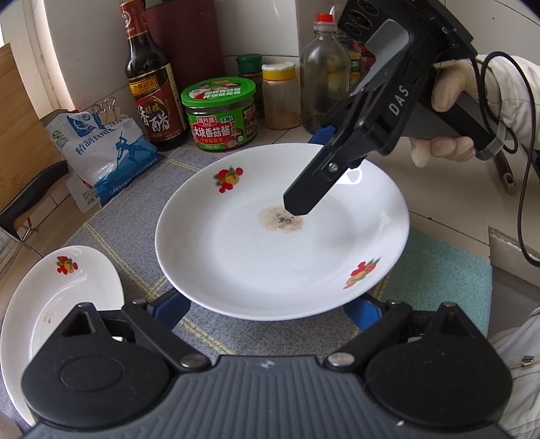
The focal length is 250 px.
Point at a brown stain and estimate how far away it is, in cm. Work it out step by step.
Pixel: (279, 219)
Opposite edges: (258, 215), (302, 222)
Size in pixels = √((302 − 258)² + (222 − 215)²) = 45 px
Real size ≈ 3.6 cm
Depth = focal length × real size ÷ size in pixels = 250 × 3.6 ÷ 45 = 20.0 cm
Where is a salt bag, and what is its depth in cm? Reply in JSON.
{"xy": [105, 152], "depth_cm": 26.9}
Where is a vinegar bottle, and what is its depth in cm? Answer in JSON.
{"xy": [152, 78], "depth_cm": 26.8}
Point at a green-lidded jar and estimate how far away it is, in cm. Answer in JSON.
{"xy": [219, 115], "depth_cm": 28.7}
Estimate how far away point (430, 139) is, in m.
0.160
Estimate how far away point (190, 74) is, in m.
0.324
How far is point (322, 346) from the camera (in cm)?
15.5
